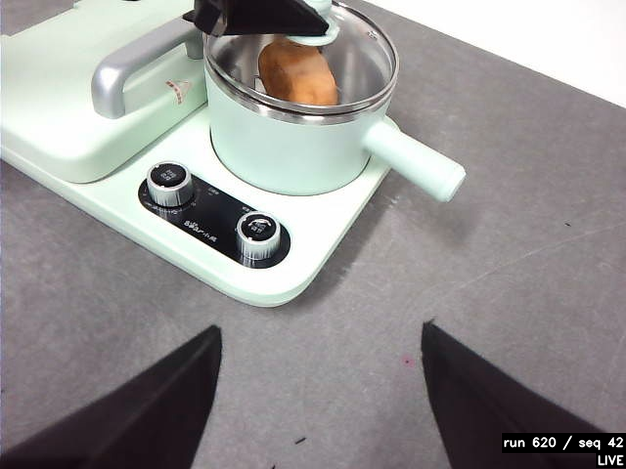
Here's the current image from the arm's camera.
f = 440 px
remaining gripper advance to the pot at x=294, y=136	23 cm
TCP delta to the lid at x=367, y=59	right by 4 cm, up by 7 cm and forward by 31 cm
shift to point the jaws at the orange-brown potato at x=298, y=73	left by 2 cm and up by 6 cm
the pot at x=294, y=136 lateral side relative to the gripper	left
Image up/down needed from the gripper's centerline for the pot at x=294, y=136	up
